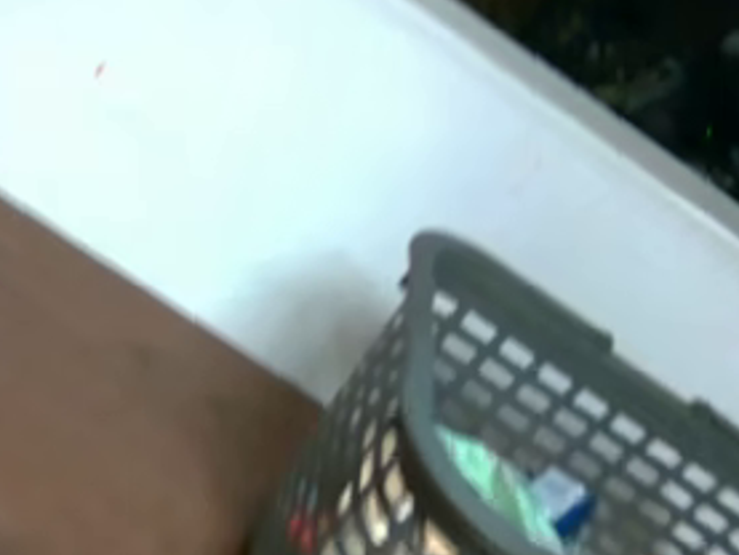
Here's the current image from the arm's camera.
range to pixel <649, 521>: 28.9 inches
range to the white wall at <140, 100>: 30.2 inches
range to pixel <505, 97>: 29.6 inches
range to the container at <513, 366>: 26.8 inches
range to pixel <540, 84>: 30.0 inches
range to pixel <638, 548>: 29.3 inches
